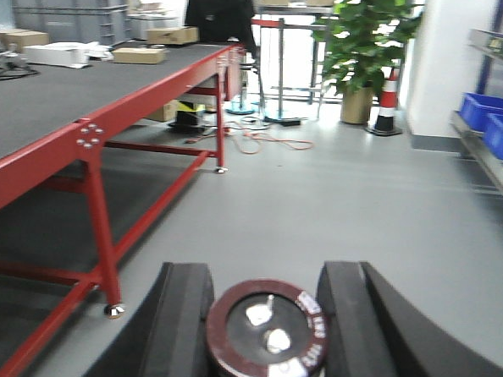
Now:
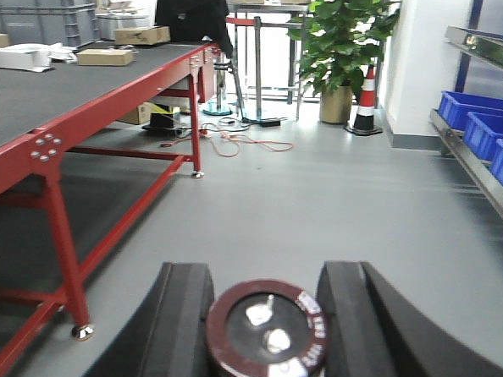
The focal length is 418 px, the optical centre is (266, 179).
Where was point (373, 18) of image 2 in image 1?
[396, 20]
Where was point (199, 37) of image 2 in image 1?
[225, 38]
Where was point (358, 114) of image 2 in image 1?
[379, 115]
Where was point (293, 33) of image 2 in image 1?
[316, 35]
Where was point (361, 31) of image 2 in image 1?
[383, 33]
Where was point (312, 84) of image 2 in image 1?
[334, 85]
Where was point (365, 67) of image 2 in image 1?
[387, 68]
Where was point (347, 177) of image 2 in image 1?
[367, 179]
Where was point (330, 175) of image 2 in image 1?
[350, 176]
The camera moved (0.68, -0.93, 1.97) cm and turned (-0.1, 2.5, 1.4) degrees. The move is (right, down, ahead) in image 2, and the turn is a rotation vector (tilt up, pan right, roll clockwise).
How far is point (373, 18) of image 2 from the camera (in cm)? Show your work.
Same point in image 1: (396, 20)
Lens distortion: small
With the camera's turn undone = (396, 20) rotated by (0.1, -2.5, -1.4) degrees = (372, 18)
Parallax in x = 372 - 373 = -1 px, too small to triangulate
Depth ≈ 334.3 cm
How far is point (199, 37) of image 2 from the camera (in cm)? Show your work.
Same point in image 1: (225, 38)
Lens distortion: small
With the camera's turn undone = (225, 38) rotated by (0.1, -2.5, -1.4) degrees = (203, 38)
Parallax in x = 203 - 199 = 4 px, too small to triangulate
Depth ≈ 275.5 cm
